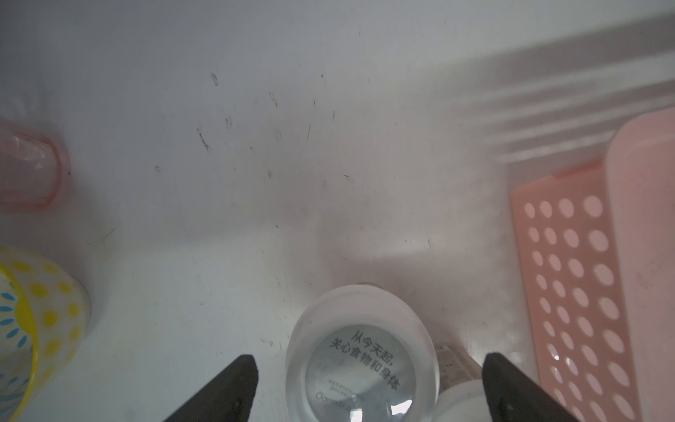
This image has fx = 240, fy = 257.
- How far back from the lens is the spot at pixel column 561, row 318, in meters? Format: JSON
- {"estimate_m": 0.140}
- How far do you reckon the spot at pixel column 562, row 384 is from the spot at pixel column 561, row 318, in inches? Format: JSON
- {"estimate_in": 1.8}
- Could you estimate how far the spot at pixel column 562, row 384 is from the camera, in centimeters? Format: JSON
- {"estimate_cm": 15.0}
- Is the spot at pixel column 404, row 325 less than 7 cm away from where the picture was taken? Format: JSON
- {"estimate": false}
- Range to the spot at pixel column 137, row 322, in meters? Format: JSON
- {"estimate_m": 0.181}
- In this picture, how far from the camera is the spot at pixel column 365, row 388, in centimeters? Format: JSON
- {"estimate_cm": 10.3}
